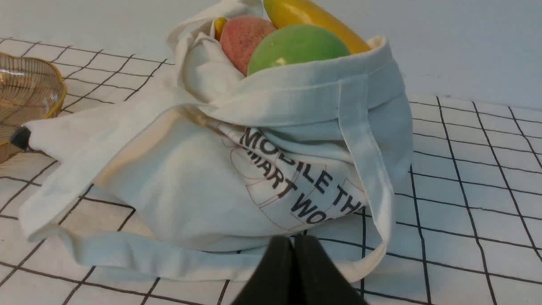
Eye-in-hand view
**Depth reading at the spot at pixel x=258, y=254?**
30.2 centimeters.

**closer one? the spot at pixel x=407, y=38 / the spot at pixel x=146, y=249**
The spot at pixel x=146, y=249.

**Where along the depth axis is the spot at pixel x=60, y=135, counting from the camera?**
27.7 centimeters.

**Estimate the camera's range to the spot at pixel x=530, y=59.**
48.2 centimeters.

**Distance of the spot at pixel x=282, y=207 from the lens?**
17.5 centimeters.

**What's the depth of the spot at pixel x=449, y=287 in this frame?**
28.1 centimeters.

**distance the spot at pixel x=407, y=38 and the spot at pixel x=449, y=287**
32.5 centimeters.

